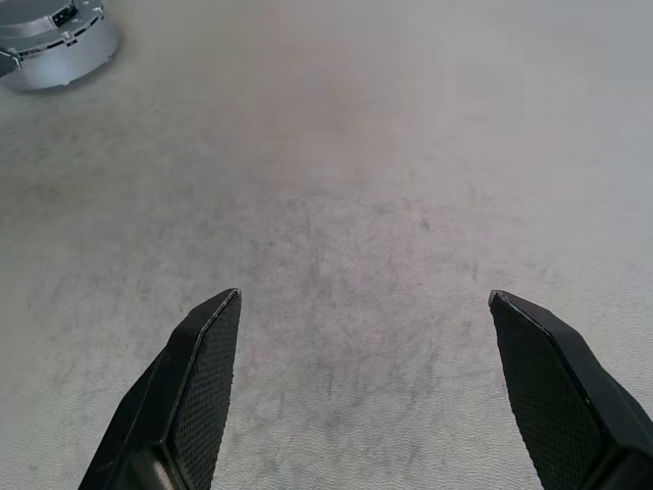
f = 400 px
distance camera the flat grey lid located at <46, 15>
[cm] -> 27.0 cm
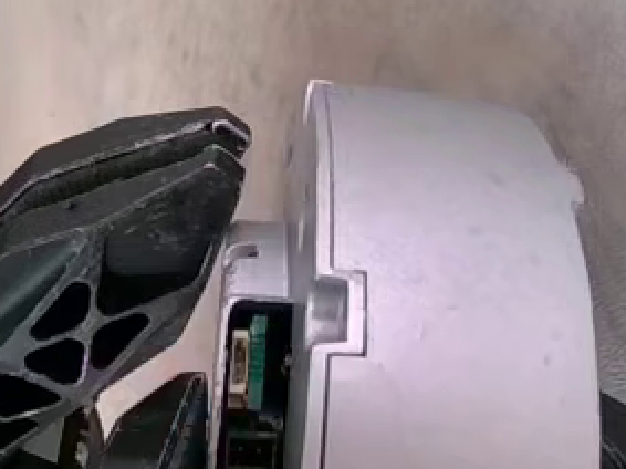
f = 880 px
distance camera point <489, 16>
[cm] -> 14.1 cm
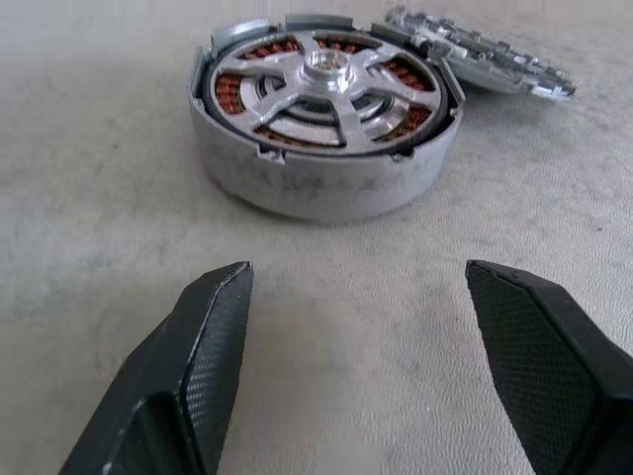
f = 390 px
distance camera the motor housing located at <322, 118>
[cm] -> 12.0 cm
